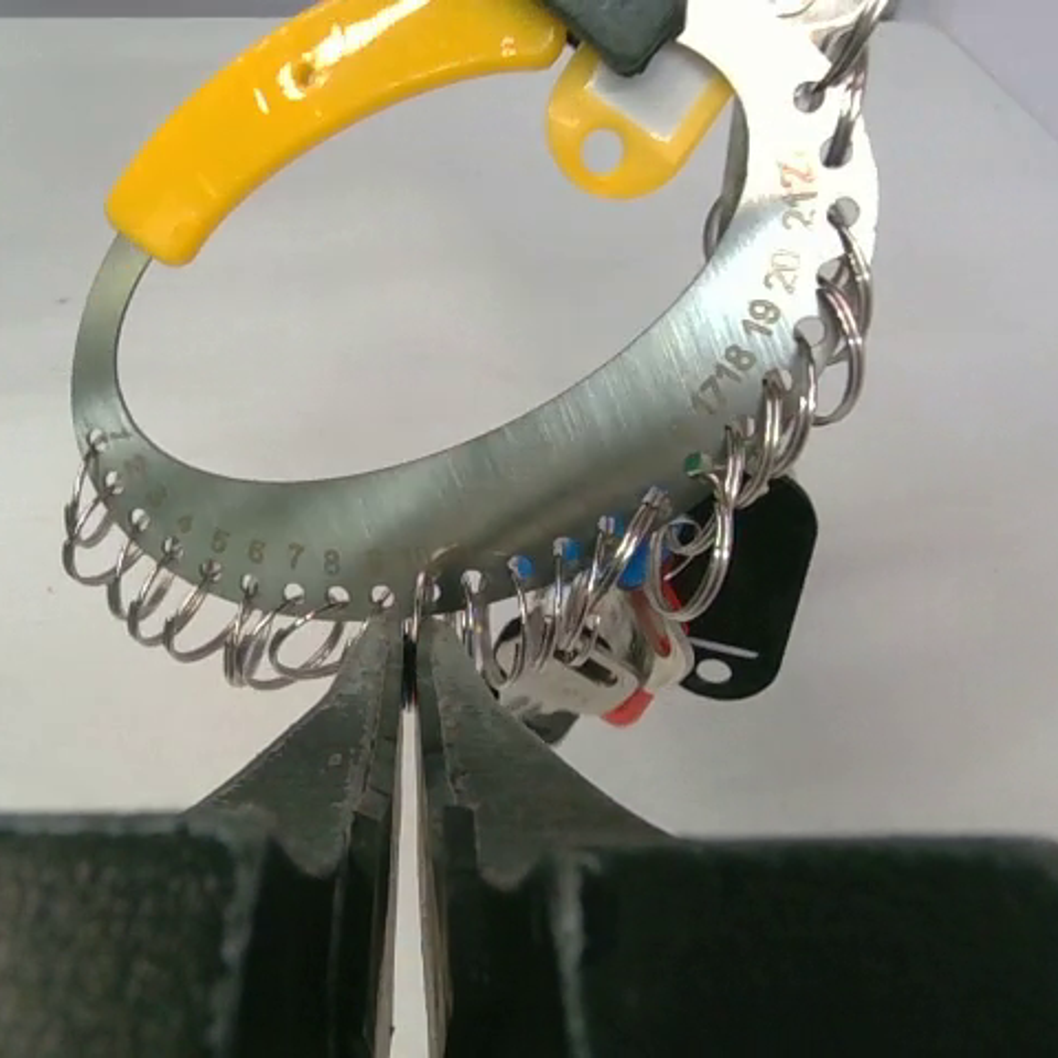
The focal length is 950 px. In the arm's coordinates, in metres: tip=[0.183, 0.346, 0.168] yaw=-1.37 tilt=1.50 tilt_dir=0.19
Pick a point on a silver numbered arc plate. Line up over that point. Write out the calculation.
Silver numbered arc plate: pixel (441, 516)
Where the gripper would land: (408, 638)
Gap right in the picture ≈ 0.002 m
Gap up in the picture ≈ 0.010 m
Picture right, in the arm's axes = (cos(yaw), sin(yaw)) = (cos(-1.37), sin(-1.37)) = (0.199, -0.980)
Picture up, in the arm's axes = (-sin(yaw), cos(yaw)) = (0.980, 0.199)
Move = gap right × picture right + gap up × picture up = 0.002 × (0.199, -0.980) + 0.010 × (0.980, 0.199) = (0.010, 0.000) m
New position = tip + move = (0.183, 0.346) + (0.010, 0.000) = (0.193, 0.346) m
Distance to move = √(0.010² + 0.000²) = 0.010 m
Lined up before the move (within 0.02 m)? 0.010 < 0.02, so yes
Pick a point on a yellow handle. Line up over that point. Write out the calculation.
Yellow handle: pixel (602, 100)
Where the gripper would land: (408, 638)
Gap right in the picture ≈ 0.019 m
Gap up in the picture ≈ 0.052 m
Picture right, in the arm's axes = (cos(yaw), sin(yaw)) = (cos(-1.37), sin(-1.37)) = (0.199, -0.980)
Picture up, in the arm's axes = (-sin(yaw), cos(yaw)) = (0.980, 0.199)
Move = gap right × picture right + gap up × picture up = 0.019 × (0.199, -0.980) + 0.052 × (0.980, 0.199) = (0.055, -0.008) m
New position = tip + move = (0.183, 0.346) + (0.055, -0.008) = (0.238, 0.338) m
Distance to move = √(0.055² + (-0.008)²) = 0.056 m
Lined up before the move (within 0.02 m)? 0.056 ≥ 0.02, so no
